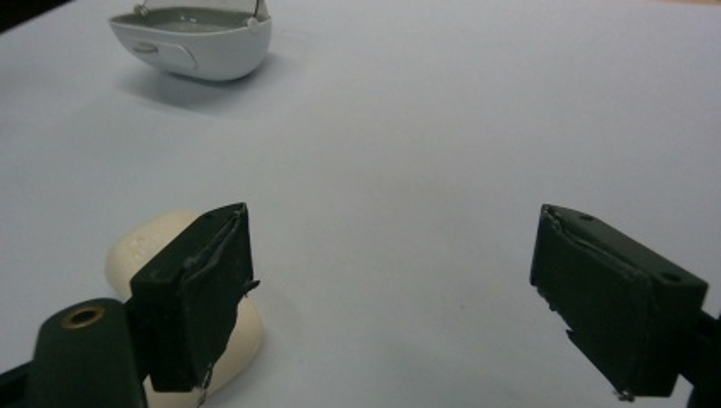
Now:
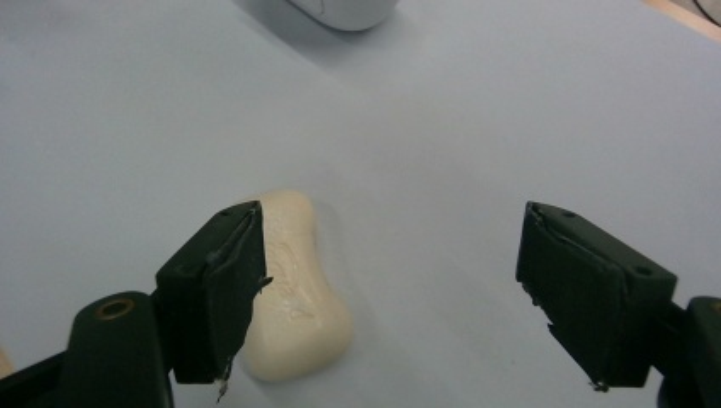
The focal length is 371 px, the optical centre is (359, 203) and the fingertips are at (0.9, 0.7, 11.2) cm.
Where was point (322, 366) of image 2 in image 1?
[242, 370]
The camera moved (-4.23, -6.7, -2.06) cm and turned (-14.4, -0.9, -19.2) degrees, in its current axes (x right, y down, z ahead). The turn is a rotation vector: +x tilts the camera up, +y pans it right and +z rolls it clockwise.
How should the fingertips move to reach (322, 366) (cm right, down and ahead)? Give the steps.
Same point in image 1: (242, 370)
Lens distortion: small
With the camera's turn undone = (242, 370) rotated by (14.4, 0.9, 19.2) degrees = (225, 226)
Parallax in y = 226 − 366 = -140 px
Pixels from centre = 226 − 203 = 23 px
Depth = (focal length × move down − pixels from centre × move ahead) ÷ parallax = (371 × (-6.7) − 23 × (-2.06)) ÷ (-140) = (-2485.7 − (-47.38)) ÷ (-140) = -2438.32 ÷ (-140) = 17.4 cm
Right of the camera = (x − centre x) × depth ÷ focal length = (322 − 359) × 17.4 ÷ 371 = -1.7 cm
Down from the camera = (y − centre y) × depth ÷ focal length = (366 − 203) × 17.4 ÷ 371 = 7.6 cm
Offset = (right, down, depth) − fingertips = (-1.7, 7.6, 17.4) − (0.9, 0.7, 11.2) = (-2.6, 6.9, 6.2) cm
Between the fingers? no
